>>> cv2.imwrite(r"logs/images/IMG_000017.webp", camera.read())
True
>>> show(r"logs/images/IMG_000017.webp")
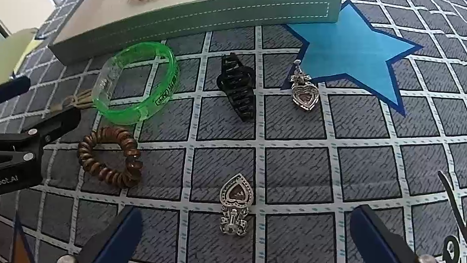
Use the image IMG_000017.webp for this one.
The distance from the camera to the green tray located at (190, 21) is 0.190m.
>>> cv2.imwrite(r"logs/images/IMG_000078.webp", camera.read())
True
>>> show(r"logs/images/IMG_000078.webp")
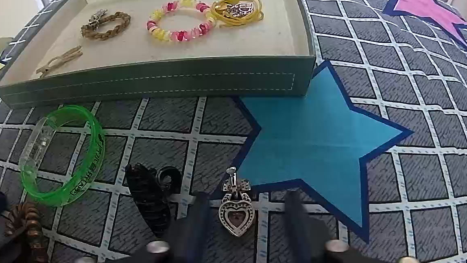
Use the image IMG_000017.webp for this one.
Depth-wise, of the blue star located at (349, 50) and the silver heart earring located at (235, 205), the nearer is the silver heart earring.
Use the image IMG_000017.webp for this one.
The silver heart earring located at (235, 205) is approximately 0.016m in width.
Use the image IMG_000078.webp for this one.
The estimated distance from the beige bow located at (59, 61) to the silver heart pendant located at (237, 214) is 0.227m.
